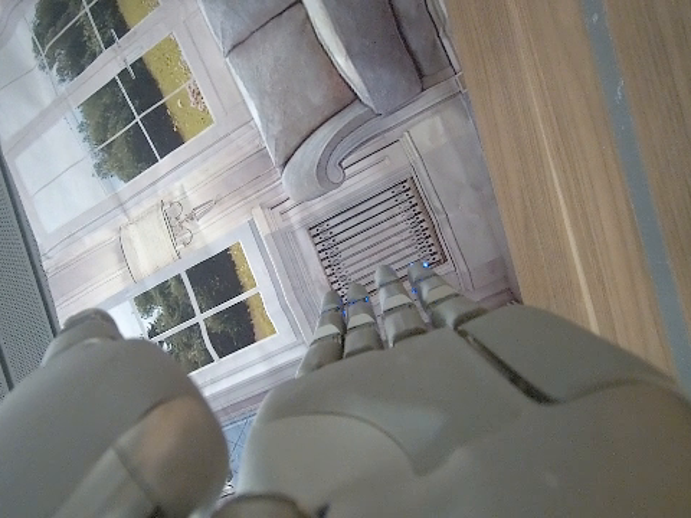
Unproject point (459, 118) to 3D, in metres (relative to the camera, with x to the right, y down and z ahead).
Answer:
(0.172, -0.197, 0.520)

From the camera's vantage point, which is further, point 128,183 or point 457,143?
point 128,183

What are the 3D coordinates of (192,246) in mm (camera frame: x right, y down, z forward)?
(-284, -20, 564)

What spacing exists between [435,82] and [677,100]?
0.36 m

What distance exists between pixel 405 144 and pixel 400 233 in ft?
0.43

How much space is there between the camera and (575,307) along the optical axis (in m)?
0.37

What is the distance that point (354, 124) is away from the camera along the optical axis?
530mm

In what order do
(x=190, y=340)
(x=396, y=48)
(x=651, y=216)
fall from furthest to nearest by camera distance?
(x=190, y=340) → (x=396, y=48) → (x=651, y=216)

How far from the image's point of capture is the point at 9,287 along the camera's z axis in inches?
41.09

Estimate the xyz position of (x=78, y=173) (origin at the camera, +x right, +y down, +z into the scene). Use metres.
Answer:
(-0.518, -0.153, 0.578)

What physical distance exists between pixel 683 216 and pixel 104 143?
0.77 m

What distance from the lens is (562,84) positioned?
29.8 centimetres

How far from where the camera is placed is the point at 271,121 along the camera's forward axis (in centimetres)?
54.3

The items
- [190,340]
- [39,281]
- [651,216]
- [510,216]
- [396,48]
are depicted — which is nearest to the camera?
[651,216]

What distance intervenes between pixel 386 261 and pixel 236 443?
41.1 centimetres

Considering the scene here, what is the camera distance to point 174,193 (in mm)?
570

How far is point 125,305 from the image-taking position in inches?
22.79

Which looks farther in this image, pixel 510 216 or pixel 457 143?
pixel 457 143

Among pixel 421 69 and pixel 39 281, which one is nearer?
pixel 421 69

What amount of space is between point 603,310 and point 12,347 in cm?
160.0

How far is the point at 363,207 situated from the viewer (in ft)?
1.74

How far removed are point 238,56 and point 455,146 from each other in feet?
1.24

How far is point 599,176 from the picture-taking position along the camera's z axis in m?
0.28
